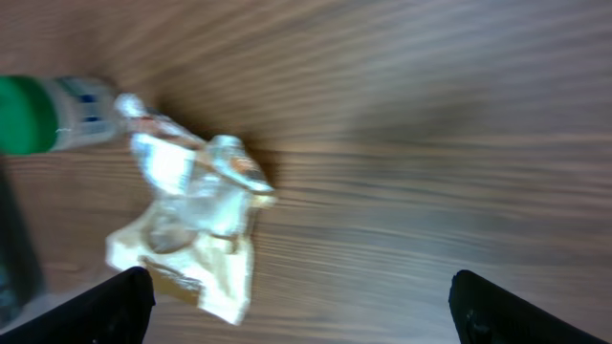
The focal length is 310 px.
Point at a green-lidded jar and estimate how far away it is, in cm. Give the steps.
Pixel: (60, 116)
Edge pixels: (62, 77), (62, 149)
Size in the image = 149 - 77 = 72 px
True size ≈ 6.4 cm
Distance from the camera = focal length * true size / size in the image = 310 * 6.4 / 72 = 27.6 cm
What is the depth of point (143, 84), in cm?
29.6
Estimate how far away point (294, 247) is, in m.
0.278
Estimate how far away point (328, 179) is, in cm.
24.7
